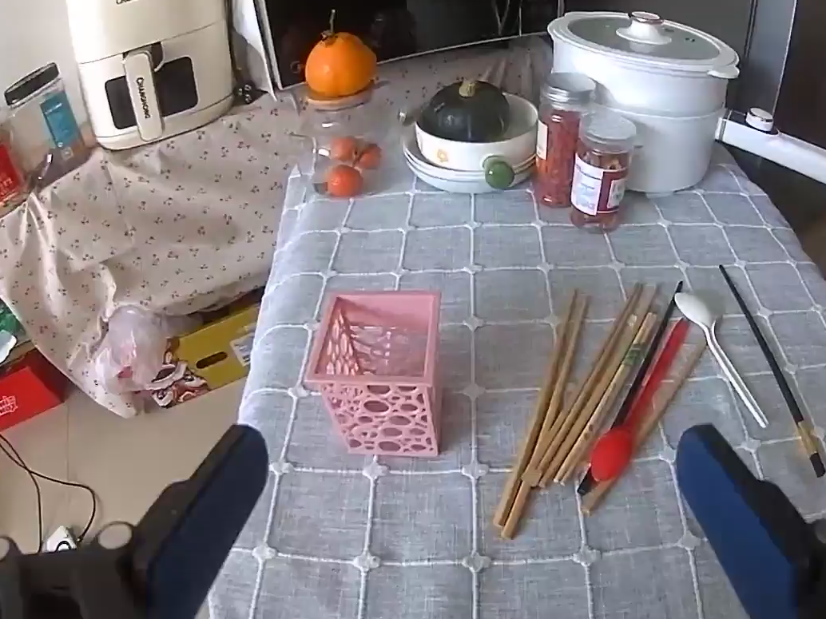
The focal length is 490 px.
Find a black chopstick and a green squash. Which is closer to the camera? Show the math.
Black chopstick: at (791, 400), depth ~ 33.9 cm
Green squash: at (466, 111), depth ~ 52.4 cm
Comparison: 33.9 < 52.4
Closer: black chopstick
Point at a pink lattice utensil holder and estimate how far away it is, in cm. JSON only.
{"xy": [373, 363], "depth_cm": 36.2}
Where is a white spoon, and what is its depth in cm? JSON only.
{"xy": [692, 306], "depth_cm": 41.5}
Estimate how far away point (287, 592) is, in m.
0.256
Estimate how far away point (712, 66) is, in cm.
42.6
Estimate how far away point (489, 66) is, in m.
0.718
